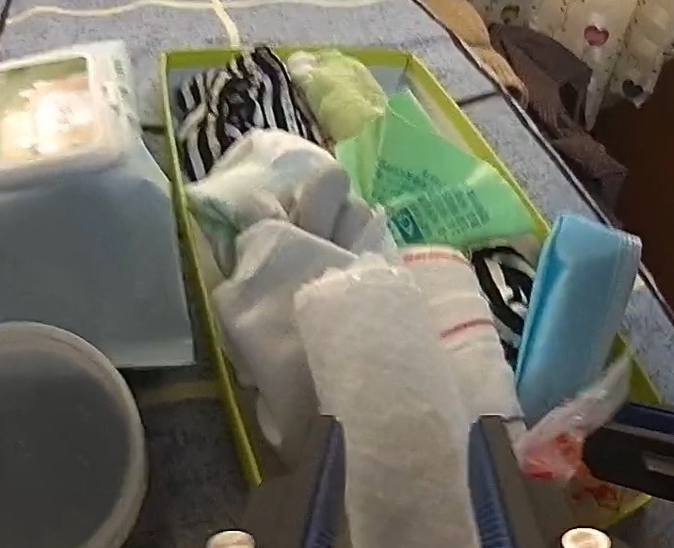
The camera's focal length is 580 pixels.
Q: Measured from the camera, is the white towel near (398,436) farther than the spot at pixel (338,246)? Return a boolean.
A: False
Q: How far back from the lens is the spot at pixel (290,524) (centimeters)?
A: 8.6 centimeters.
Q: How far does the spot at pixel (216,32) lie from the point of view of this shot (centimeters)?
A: 36.1 centimeters.
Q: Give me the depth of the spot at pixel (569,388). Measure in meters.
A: 0.184 meters.
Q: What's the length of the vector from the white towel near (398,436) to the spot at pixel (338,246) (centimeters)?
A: 7.8 centimeters.
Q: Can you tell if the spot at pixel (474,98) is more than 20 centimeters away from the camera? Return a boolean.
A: True
